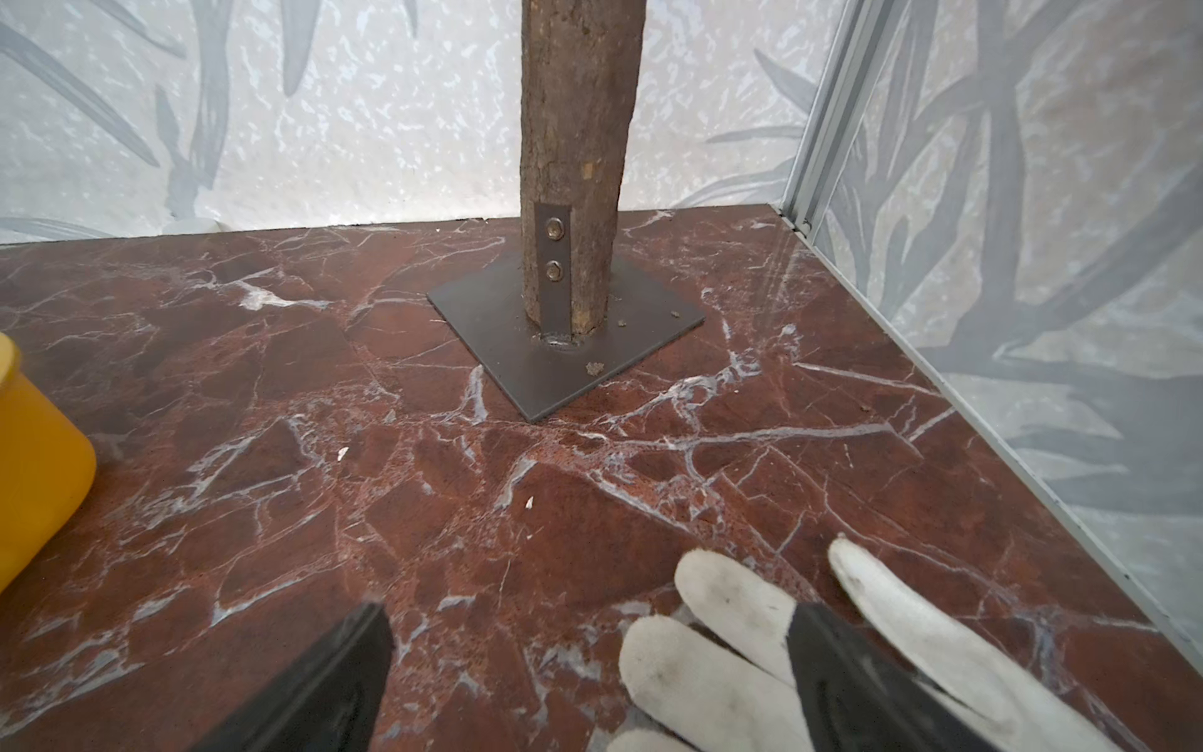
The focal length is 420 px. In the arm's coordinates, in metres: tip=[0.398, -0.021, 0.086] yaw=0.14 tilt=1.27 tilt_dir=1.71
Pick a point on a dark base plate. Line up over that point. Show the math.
Dark base plate: at (541, 374)
Going straight down, the gripper lands at: (588, 706)
Offset right in the picture ≈ -0.029 m
Offset up in the picture ≈ 0.153 m
Picture right, in the arm's axes = (cos(yaw), sin(yaw)) = (cos(0.14), sin(0.14)) = (0.990, 0.140)
Picture up, in the arm's axes = (-sin(yaw), cos(yaw)) = (-0.140, 0.990)
Move = offset right · picture right + offset up · picture up = -0.029 · (0.990, 0.140) + 0.153 · (-0.140, 0.990) = (-0.050, 0.147) m
New position = tip + move = (0.398, -0.021) + (-0.050, 0.147) = (0.348, 0.126) m
Length of the move = √((-0.050)² + 0.147²) = 0.155 m
Lined up to begin with (within 0.02 m)? 0.155 ≥ 0.02, so no
